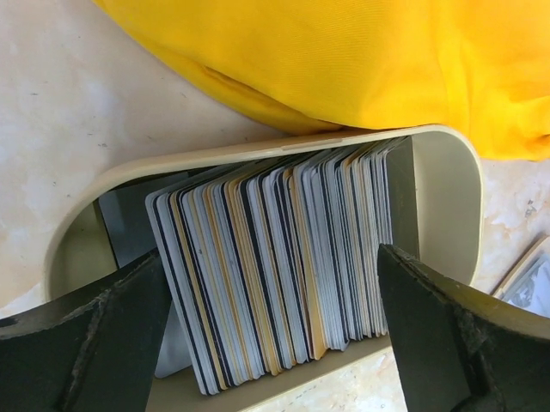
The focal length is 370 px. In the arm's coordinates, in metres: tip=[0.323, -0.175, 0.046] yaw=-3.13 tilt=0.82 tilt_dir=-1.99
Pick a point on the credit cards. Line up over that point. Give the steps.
Credit cards: pixel (275, 266)
Where the gripper would land: (275, 254)
Offset right in the picture ≈ -0.001 m
Offset up in the picture ≈ -0.004 m
Picture right, in the arm's axes = (cos(yaw), sin(yaw)) = (cos(-3.13), sin(-3.13)) = (-1.000, -0.012)
Picture up, in the arm's axes = (-sin(yaw), cos(yaw)) = (0.012, -1.000)
Move = offset right × picture right + offset up × picture up = -0.001 × (-1.000, -0.012) + (-0.004) × (0.012, -1.000) = (0.001, 0.004) m
Goal = tip + move = (0.323, -0.175) + (0.001, 0.004) = (0.324, -0.171) m
Distance to move = √(0.001² + 0.004²) = 0.004 m
Already lined up (within 0.02 m)? 0.004 < 0.02, so yes
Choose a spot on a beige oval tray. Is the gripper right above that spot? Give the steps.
Beige oval tray: pixel (447, 197)
Where the gripper would land: (275, 254)
Offset right in the picture ≈ 0.102 m
Offset up in the picture ≈ 0.018 m
Picture right, in the arm's axes = (cos(yaw), sin(yaw)) = (cos(-3.13), sin(-3.13)) = (-1.000, -0.012)
Picture up, in the arm's axes = (-sin(yaw), cos(yaw)) = (0.012, -1.000)
Move = offset right × picture right + offset up × picture up = 0.102 × (-1.000, -0.012) + 0.018 × (0.012, -1.000) = (-0.102, -0.019) m
Goal = tip + move = (0.323, -0.175) + (-0.102, -0.019) = (0.221, -0.194) m
Distance to move = √((-0.102)² + (-0.019)²) = 0.104 m
Lined up (within 0.02 m)? 0.104 ≥ 0.02, so no
